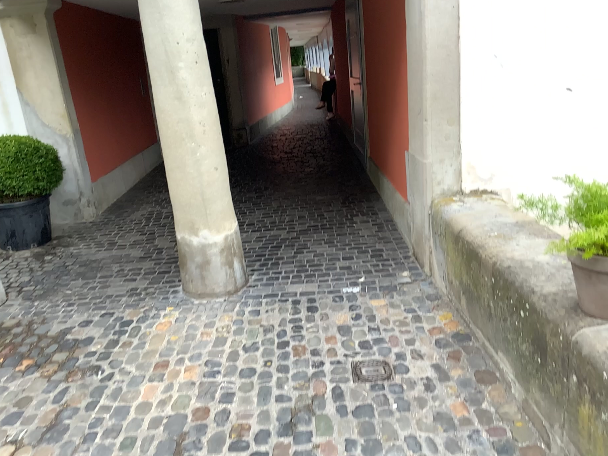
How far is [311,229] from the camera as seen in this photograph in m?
4.88

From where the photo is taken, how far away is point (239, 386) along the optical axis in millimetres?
2655

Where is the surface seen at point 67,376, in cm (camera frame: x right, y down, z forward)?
(-128, 80, 285)

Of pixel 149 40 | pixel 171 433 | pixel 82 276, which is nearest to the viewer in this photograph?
pixel 171 433

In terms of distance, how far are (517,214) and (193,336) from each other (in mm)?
2046

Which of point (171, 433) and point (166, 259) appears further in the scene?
point (166, 259)

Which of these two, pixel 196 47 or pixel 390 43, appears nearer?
pixel 196 47

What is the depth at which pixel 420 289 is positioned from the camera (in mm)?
3533

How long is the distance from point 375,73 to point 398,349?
2980 millimetres

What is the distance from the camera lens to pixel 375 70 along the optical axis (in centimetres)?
496

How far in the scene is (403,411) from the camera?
2387 millimetres

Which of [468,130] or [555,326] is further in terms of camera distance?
[468,130]

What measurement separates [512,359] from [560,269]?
0.45 metres

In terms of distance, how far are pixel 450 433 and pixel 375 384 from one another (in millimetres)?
474

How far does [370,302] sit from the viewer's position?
344cm

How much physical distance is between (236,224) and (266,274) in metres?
0.61

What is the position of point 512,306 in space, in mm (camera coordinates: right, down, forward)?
(859, 325, 2180)

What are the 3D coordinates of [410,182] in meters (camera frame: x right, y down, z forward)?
(0.73, -0.31, 3.63)

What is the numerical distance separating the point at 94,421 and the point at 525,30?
10.1ft

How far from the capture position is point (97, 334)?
329 cm

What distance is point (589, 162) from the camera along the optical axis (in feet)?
10.8

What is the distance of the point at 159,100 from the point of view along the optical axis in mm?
3141

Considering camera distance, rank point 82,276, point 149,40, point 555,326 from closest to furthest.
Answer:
point 555,326, point 149,40, point 82,276
